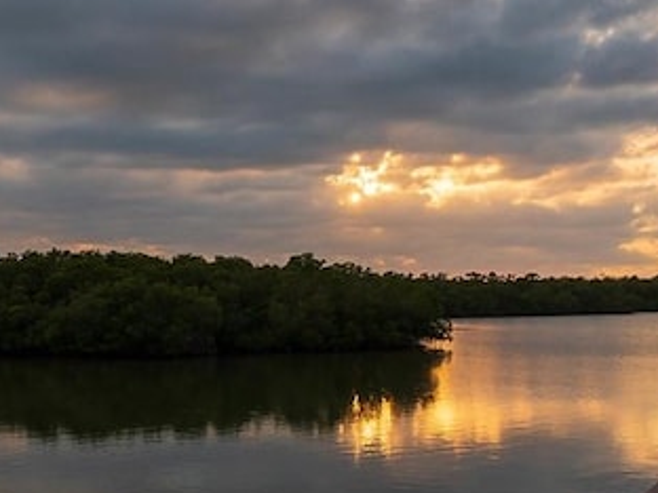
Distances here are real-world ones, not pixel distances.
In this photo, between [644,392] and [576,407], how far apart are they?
5.79m

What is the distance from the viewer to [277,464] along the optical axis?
2332 cm

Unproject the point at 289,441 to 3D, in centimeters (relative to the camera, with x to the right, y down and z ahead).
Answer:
(-103, 516, 2710)

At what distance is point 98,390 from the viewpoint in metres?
41.0

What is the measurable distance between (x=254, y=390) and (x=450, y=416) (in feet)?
35.5

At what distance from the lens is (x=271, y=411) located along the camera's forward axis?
33647mm

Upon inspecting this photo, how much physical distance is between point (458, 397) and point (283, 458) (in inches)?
575

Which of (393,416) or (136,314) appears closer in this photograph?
(393,416)

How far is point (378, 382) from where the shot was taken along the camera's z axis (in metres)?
44.4

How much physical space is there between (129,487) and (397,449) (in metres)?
7.61

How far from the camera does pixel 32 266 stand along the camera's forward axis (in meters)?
72.0

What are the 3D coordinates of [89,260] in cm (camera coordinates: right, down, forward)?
(-1689, 100, 7271)

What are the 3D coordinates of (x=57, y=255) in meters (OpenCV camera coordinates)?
(-19.87, 0.72, 75.49)

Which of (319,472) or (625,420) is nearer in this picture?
(319,472)

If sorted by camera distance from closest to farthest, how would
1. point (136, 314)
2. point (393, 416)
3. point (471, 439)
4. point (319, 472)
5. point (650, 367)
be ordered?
1. point (319, 472)
2. point (471, 439)
3. point (393, 416)
4. point (650, 367)
5. point (136, 314)

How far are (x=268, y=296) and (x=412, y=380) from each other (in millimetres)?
23308

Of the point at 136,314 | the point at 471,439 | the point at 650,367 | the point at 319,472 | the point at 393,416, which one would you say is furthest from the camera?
the point at 136,314

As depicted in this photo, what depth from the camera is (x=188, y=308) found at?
198ft

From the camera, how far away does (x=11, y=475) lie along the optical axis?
22.1 m

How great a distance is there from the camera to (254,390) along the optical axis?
40.6m

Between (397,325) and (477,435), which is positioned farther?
(397,325)

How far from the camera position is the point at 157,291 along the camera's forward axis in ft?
200

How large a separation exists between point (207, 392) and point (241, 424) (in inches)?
380
